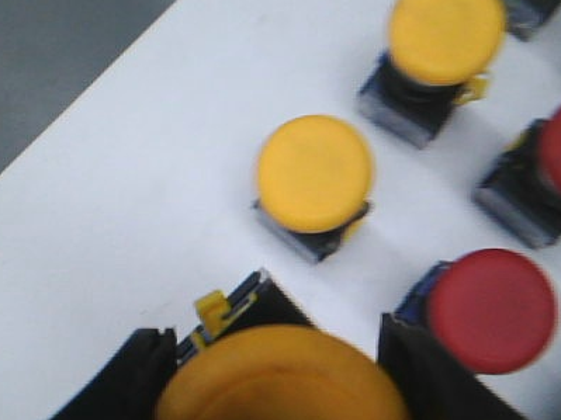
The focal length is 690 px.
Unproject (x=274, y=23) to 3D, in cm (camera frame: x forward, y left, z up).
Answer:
(30.8, 0.3, 8.3)

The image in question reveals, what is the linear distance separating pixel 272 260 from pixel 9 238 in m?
0.11

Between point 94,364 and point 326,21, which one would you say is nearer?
point 94,364

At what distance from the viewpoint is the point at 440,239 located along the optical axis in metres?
0.29

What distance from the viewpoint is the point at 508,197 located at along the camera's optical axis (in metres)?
0.26

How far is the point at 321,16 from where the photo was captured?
0.31 metres

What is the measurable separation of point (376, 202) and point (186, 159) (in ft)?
0.27

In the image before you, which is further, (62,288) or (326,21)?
(326,21)

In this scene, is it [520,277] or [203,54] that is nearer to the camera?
[520,277]

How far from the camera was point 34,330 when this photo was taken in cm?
28.2

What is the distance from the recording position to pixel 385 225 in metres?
0.29

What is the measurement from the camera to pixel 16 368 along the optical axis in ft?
0.92

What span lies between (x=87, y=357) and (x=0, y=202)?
0.08 m

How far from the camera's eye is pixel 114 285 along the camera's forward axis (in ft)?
0.94

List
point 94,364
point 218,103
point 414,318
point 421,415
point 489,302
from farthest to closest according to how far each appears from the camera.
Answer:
1. point 218,103
2. point 94,364
3. point 414,318
4. point 489,302
5. point 421,415

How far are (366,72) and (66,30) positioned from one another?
2.943ft

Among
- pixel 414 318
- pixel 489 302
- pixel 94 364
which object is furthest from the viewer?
pixel 94 364

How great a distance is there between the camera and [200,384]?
0.322ft

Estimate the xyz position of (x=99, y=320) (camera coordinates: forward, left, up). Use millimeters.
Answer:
(283, 74, -46)

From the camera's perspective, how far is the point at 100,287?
0.936ft

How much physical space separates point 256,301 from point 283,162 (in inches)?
2.91

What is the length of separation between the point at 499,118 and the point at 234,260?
12.8 centimetres

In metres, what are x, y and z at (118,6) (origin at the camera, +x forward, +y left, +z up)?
(1.091, 0.255, 0.321)
